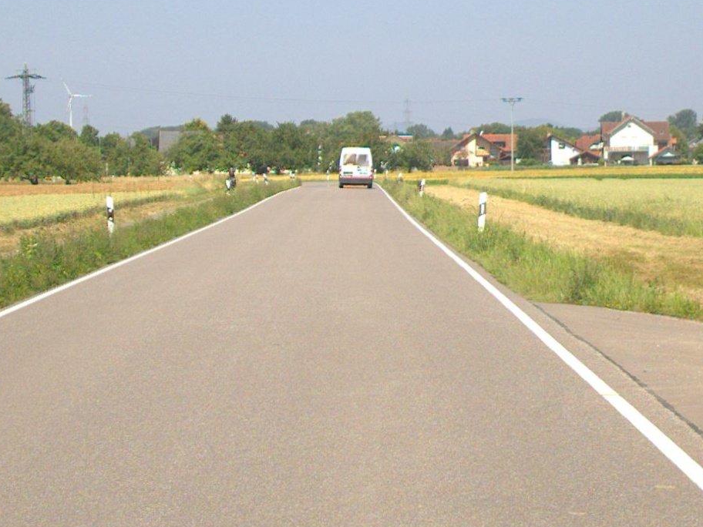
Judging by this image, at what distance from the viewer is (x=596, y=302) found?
27.9 m

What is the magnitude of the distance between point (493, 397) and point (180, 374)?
307 cm

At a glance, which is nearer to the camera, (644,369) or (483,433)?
(483,433)

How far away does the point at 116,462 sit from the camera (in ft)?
43.5

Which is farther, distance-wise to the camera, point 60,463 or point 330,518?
point 60,463

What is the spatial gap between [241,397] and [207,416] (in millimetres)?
1070

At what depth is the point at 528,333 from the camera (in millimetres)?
22894

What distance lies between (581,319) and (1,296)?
7.06 metres

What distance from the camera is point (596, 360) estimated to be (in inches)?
785

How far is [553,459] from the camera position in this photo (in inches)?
529

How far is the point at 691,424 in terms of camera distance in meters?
15.2

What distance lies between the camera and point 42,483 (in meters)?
12.5

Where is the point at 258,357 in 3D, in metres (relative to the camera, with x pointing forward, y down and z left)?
(19.91, 0.70, 0.70)

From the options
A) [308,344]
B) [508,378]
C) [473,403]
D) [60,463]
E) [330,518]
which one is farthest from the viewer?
[308,344]

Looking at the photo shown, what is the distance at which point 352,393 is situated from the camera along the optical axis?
1702cm

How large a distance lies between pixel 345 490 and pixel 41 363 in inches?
332

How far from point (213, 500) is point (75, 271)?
2353cm

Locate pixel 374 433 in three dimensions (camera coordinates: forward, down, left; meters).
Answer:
(14.46, 0.92, -0.12)

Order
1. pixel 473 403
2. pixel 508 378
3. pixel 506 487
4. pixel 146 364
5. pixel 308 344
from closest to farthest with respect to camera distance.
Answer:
pixel 506 487
pixel 473 403
pixel 508 378
pixel 146 364
pixel 308 344

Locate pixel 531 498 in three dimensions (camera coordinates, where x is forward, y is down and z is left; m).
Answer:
(11.83, 1.05, -0.81)

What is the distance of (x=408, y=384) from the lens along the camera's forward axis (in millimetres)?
17635

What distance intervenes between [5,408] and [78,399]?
645mm

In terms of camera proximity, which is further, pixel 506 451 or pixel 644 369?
pixel 644 369
